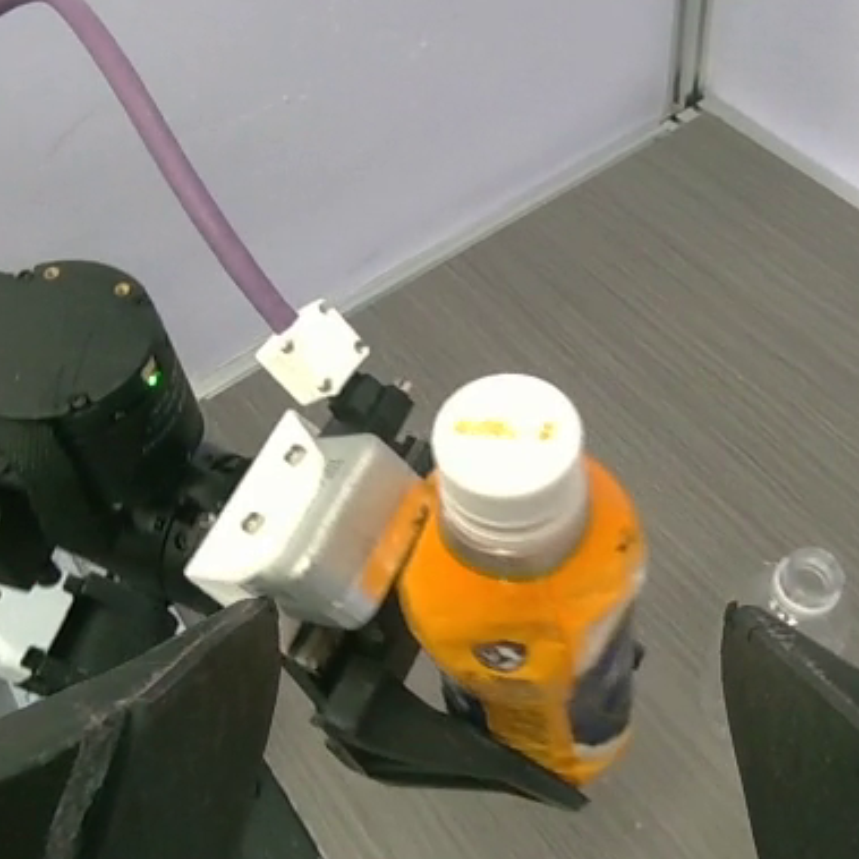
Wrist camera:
Which is nearer the left edge of the frame, the small colourless plastic bottle at pixel (808,583) or the orange label at pixel (520,626)?
The orange label
Nudge the orange label at pixel (520,626) a little rightward in the picture: are the small colourless plastic bottle at pixel (808,583) and the orange label at pixel (520,626) then closer together or further apart?
Closer together
With focus locked on the small round cream cap at pixel (508,445), does the small colourless plastic bottle at pixel (808,583) sit in front of the focus or behind the focus?
Behind the focus
